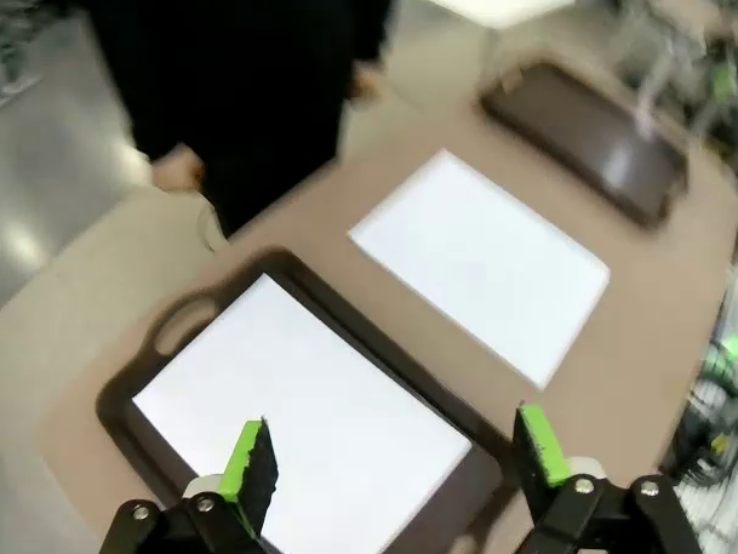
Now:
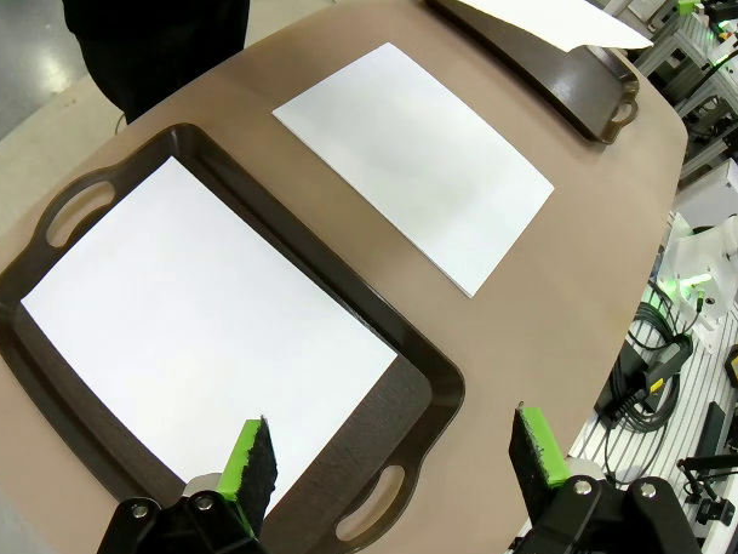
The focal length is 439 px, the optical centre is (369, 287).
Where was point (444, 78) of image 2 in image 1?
[501, 177]
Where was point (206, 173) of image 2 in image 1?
[295, 289]
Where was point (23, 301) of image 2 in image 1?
[134, 399]
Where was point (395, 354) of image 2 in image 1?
[471, 443]
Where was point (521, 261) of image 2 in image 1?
[582, 346]
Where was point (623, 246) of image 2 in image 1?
[680, 317]
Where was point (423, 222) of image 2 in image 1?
[490, 320]
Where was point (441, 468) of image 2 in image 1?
[510, 540]
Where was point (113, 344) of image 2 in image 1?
[219, 439]
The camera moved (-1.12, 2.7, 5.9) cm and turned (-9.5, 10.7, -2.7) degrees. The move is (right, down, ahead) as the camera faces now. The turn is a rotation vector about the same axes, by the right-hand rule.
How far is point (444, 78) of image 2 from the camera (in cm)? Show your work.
Match in image 1: (501, 177)
Lens distortion: too large to triangulate
Depth by eye ~ 54.5 cm
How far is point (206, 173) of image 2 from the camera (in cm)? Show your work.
Match in image 1: (295, 289)
Lens distortion: too large to triangulate
Depth by eye ~ 39.9 cm
